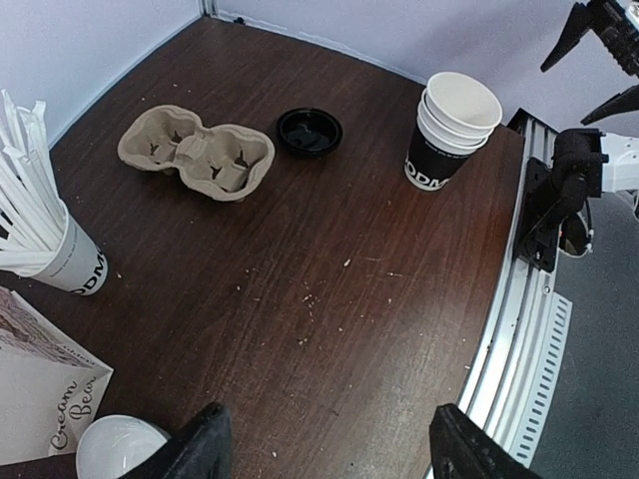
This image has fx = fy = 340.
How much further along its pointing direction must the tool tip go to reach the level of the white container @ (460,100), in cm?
33 cm forward.

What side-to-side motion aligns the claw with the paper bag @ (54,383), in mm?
That's 245 mm left.

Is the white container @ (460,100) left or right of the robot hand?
The answer is right.

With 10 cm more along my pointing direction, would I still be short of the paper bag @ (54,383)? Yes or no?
no

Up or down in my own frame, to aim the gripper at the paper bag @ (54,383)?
The gripper should go down.

